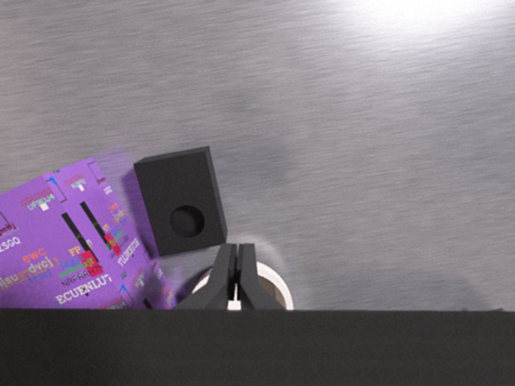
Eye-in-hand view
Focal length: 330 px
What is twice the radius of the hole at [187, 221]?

2 cm

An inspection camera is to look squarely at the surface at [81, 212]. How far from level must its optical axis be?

0°

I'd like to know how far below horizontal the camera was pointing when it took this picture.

74°

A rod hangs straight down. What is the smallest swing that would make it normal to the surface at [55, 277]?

0°

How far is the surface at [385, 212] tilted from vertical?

90°

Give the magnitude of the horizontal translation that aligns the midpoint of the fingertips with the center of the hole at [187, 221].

3 cm

